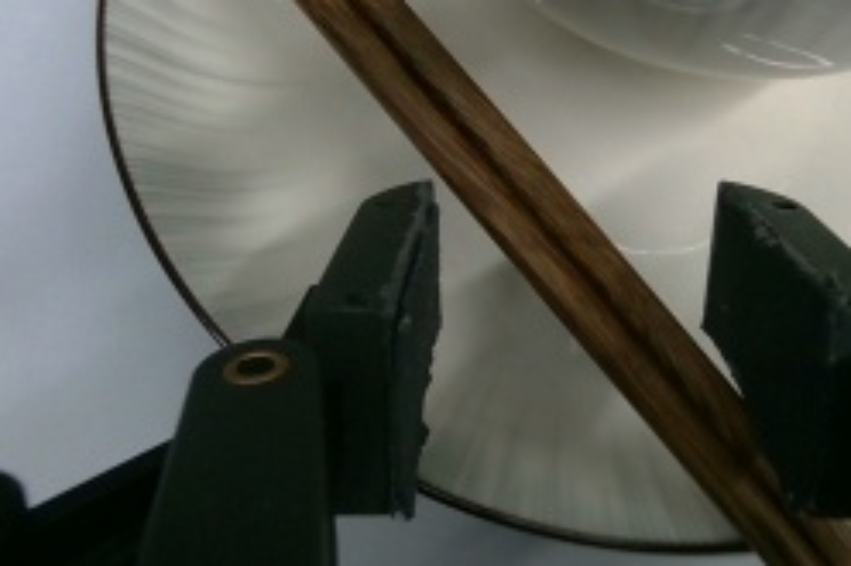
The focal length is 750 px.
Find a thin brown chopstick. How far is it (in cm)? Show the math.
Position in the image: (588, 286)
Edge pixels: (479, 217), (545, 162)
Apparent size = √((545 − 479)² + (217 − 162)²) = 86 px
Actual size ≈ 1.1 cm
Distance = focal length × actual size ÷ apparent size = 750 × 1.1 ÷ 86 = 9.6 cm
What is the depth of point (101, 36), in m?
0.11
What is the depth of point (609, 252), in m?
0.10
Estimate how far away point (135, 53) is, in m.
0.12
